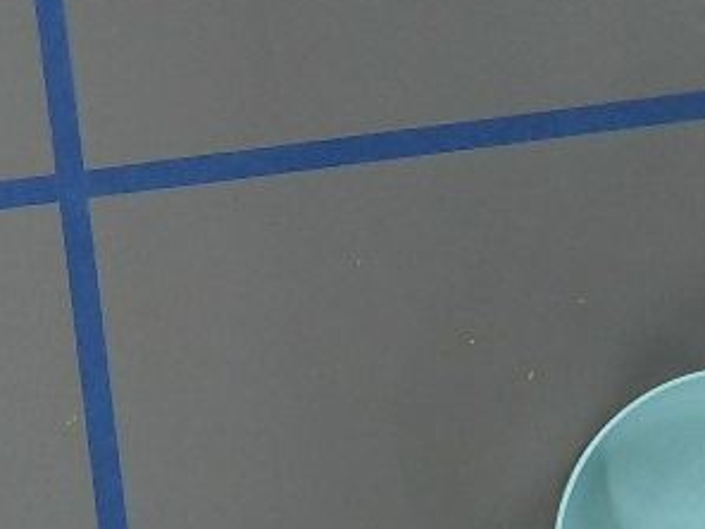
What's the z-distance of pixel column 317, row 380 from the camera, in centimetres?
38.1 centimetres.
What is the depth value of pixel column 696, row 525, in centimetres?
38.1 centimetres.
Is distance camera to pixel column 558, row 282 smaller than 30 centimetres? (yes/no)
No.
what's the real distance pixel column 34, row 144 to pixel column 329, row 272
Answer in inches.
4.4 inches.
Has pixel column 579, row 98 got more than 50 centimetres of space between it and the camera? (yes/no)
No.
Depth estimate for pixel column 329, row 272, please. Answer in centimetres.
38.4 centimetres.
